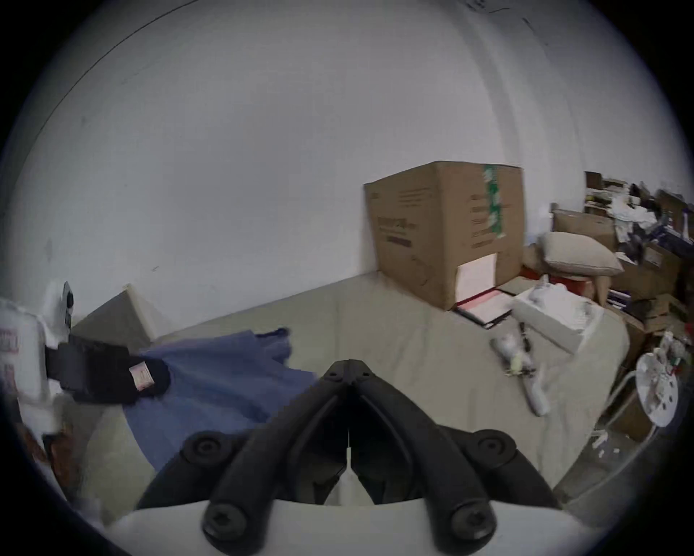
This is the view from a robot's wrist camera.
Question: From where this photo was taken, how far away is the point at (386, 138), in m? No need to be exact.
Answer: 0.98 metres

Question: Measure the straight-line distance from the point at (505, 338) to the point at (295, 340). Use m. No need to be exact.
Answer: 0.65 metres

Question: At what distance from the camera does the point at (335, 205) appear, in m? No need to be exact.
Answer: 1.04 metres

Question: What's the range from the camera to the point at (295, 340), in m? No need to be exact.
Answer: 0.68 metres

Question: Estimate the distance between the camera and the point at (321, 413). Use m. No need to be exact.
Answer: 0.07 metres

Question: What is the distance between the camera and the point at (305, 243), in m? No need to be exact.
Answer: 1.05 metres

Question: The point at (429, 383) — depth, in m? No need to be exact.
Answer: 0.40 metres

